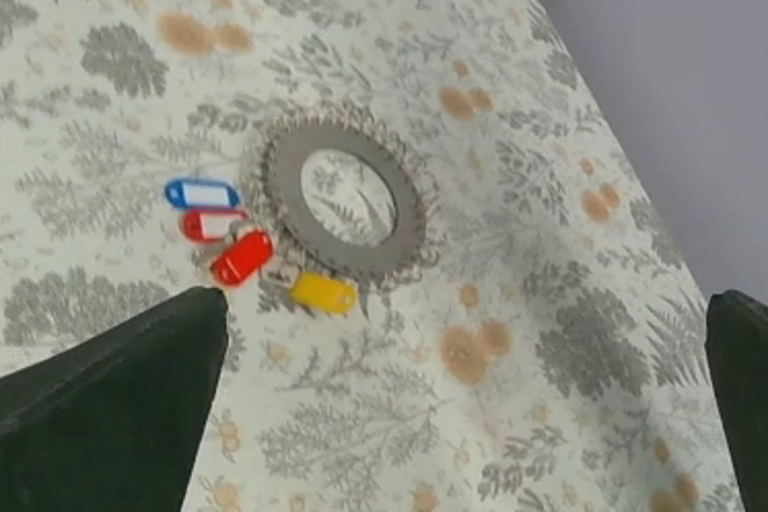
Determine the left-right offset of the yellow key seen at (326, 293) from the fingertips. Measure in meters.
0.096 to the left

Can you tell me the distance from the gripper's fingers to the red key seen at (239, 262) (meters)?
0.388

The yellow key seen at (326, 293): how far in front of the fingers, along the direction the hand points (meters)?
0.206

